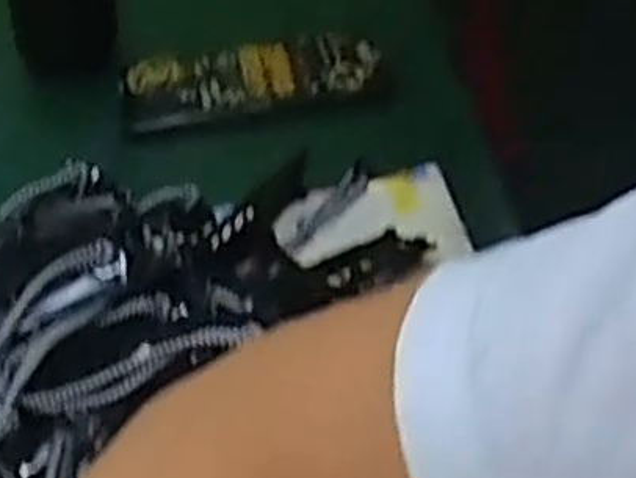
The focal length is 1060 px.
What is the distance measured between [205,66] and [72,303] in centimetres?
25.1

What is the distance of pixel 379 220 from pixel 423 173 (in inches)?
1.62

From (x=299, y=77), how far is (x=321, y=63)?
17 mm

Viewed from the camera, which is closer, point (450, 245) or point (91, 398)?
point (91, 398)

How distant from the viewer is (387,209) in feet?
1.799

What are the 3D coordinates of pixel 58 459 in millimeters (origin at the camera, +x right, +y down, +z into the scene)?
(-97, 82, 388)

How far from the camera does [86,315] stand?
1.424 feet

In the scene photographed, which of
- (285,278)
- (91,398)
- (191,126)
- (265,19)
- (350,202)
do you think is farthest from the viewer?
(265,19)

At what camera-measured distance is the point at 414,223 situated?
0.530 m

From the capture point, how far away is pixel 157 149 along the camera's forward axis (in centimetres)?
62.8

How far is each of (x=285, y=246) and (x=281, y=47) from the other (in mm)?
159

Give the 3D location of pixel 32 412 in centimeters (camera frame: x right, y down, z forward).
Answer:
(-11.3, 6.9, 41.0)

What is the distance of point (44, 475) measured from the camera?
387 millimetres

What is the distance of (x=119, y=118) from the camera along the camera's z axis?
2.026 feet

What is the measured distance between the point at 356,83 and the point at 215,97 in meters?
0.084

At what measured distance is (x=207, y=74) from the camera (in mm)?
628

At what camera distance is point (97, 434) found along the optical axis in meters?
0.394

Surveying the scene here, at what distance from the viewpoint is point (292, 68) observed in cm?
63.0

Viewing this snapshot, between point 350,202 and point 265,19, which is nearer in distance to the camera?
point 350,202

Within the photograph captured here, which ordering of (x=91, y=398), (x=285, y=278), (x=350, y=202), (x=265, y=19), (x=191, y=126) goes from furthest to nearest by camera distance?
(x=265, y=19), (x=191, y=126), (x=350, y=202), (x=285, y=278), (x=91, y=398)

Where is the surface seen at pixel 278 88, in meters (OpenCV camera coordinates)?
(-0.024, -0.089, 0.627)

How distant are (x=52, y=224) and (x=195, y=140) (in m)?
0.168
